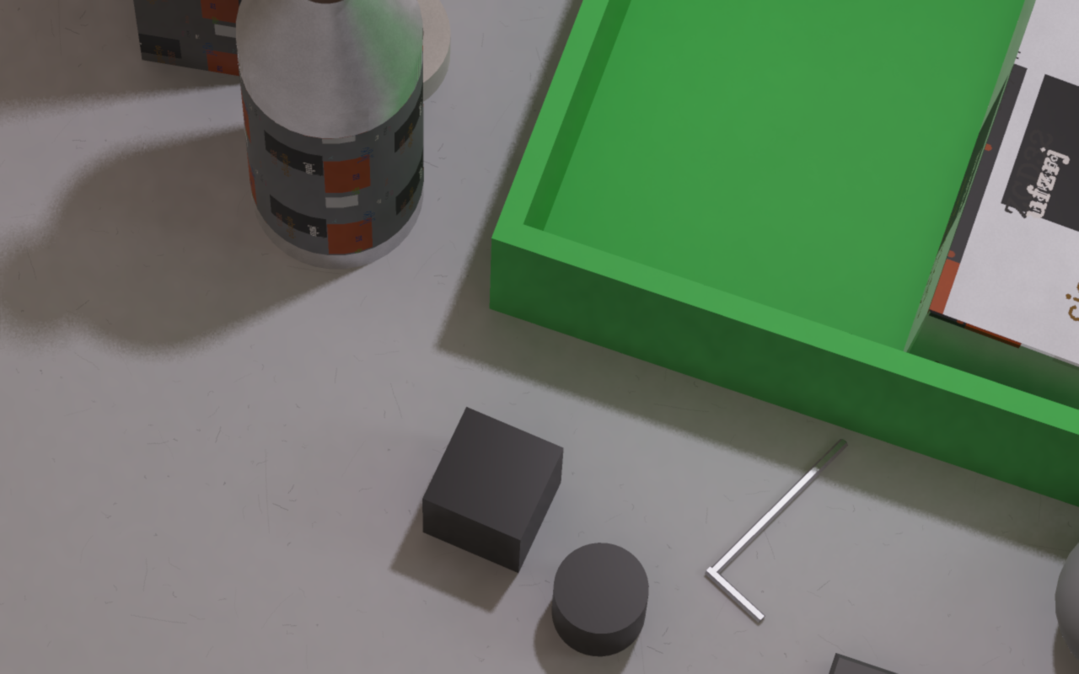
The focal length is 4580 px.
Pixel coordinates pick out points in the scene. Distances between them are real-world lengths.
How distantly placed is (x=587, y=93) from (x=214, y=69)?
0.15 metres

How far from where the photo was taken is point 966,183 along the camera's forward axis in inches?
70.97

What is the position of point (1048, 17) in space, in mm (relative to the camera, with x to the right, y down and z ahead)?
(198, -125, 1785)

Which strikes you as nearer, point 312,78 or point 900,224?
point 312,78

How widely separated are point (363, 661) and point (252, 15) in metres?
0.26

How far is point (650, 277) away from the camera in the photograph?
1750mm

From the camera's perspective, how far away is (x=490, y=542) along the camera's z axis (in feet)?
5.79

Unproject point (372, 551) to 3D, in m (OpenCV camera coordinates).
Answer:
(-0.065, 0.084, 1.788)

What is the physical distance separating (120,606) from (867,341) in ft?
1.01

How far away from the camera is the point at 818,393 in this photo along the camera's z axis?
5.856 ft

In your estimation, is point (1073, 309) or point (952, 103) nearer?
point (1073, 309)

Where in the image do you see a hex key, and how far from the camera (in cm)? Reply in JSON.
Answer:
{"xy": [761, 526], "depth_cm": 179.1}

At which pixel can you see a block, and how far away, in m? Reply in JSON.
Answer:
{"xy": [492, 489], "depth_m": 1.754}

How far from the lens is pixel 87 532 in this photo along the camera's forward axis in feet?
5.87

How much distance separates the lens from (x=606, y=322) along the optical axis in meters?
1.79

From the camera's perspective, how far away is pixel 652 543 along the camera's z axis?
179.1cm

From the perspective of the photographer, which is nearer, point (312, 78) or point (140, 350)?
point (312, 78)

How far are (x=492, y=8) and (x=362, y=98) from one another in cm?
19.9

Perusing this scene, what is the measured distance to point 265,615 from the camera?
5.831 feet
